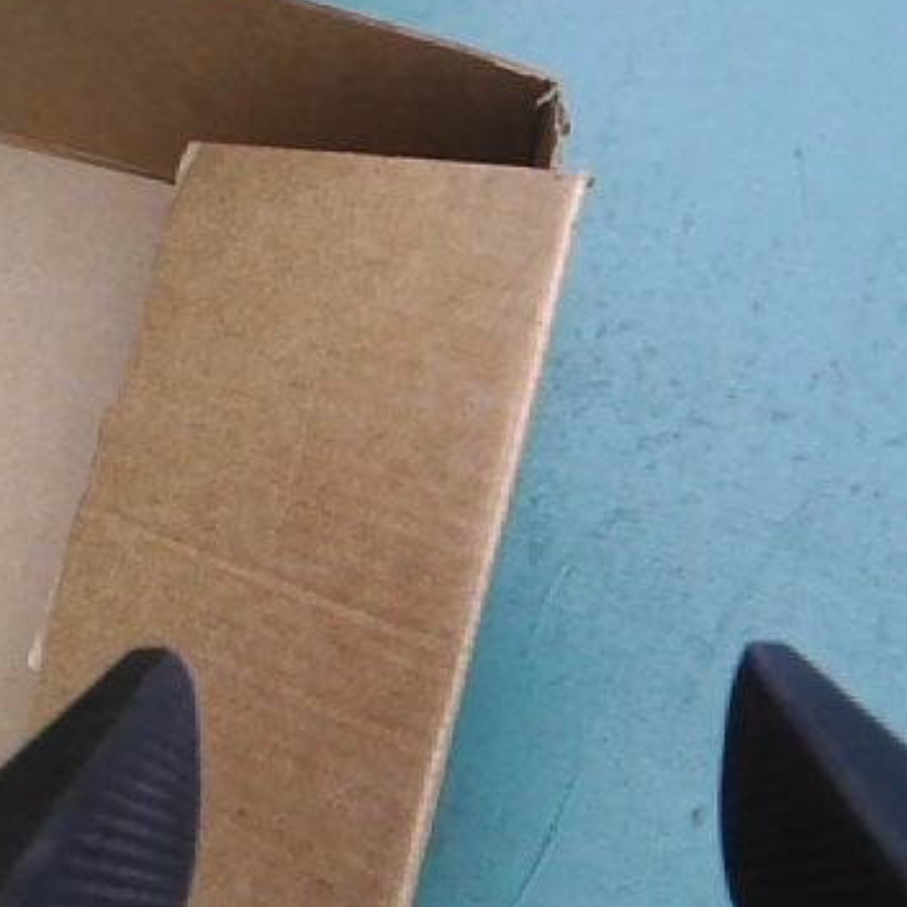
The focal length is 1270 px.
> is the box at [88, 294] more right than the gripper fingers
no
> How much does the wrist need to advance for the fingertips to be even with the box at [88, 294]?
8.3 in
